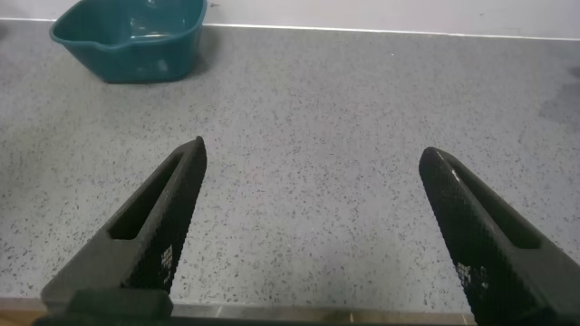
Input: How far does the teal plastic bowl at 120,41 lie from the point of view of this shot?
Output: Roughly 542 millimeters.
